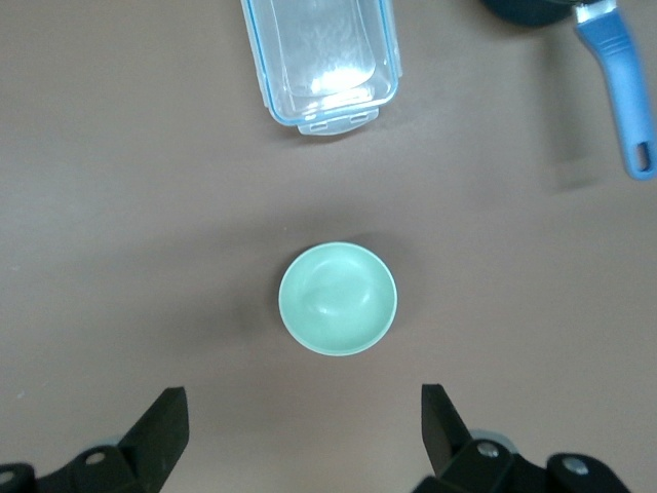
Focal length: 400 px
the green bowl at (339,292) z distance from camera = 49 centimeters
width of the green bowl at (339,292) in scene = 14 centimeters
